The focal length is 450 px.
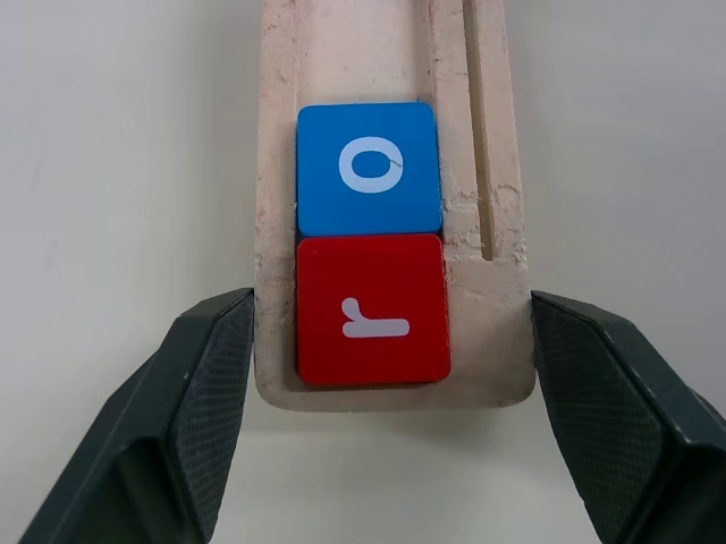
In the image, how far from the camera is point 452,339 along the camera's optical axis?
0.094 m

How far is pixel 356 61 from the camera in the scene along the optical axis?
0.365ft

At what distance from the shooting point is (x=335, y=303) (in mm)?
90

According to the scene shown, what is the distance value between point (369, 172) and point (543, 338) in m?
0.050

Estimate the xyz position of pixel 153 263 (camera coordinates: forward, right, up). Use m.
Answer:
(0.117, -0.055, 0.003)

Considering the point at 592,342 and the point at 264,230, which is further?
the point at 264,230

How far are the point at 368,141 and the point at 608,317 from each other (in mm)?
58

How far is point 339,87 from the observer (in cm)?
11.1

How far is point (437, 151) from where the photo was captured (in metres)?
0.098

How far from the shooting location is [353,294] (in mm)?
90

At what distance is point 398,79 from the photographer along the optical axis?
11.1 cm

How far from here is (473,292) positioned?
9.6cm

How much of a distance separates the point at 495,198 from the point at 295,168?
4.5 centimetres

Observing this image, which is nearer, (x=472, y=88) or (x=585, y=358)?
(x=585, y=358)

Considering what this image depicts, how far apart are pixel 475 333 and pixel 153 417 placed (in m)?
0.064

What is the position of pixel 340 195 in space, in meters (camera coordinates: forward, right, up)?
(0.094, -0.005, 0.017)

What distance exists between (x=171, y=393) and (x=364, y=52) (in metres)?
0.092

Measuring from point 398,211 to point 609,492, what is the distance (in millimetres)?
62

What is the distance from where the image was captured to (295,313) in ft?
0.309

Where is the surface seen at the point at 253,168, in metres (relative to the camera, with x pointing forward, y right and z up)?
(0.122, -0.030, 0.029)

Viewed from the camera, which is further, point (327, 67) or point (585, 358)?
point (327, 67)
